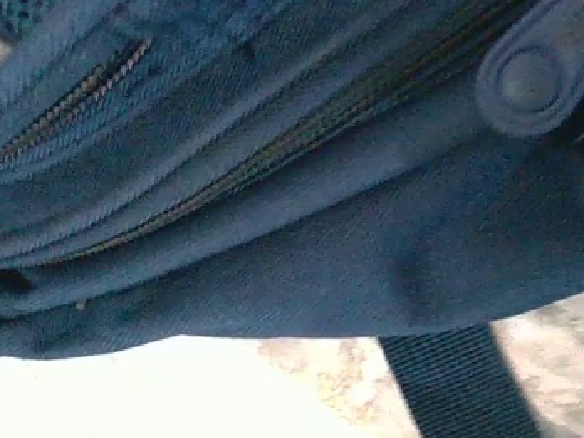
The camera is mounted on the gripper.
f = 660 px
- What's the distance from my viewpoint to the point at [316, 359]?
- 6.0 inches
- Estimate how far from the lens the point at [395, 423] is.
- 5.7 inches
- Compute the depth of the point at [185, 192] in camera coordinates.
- 4.8 inches
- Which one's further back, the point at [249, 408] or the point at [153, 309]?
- The point at [249, 408]
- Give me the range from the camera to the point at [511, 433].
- 5.3 inches
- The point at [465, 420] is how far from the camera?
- 5.4 inches
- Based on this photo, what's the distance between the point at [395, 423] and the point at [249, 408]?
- 1.5 inches
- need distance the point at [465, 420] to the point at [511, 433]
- 0.4 inches
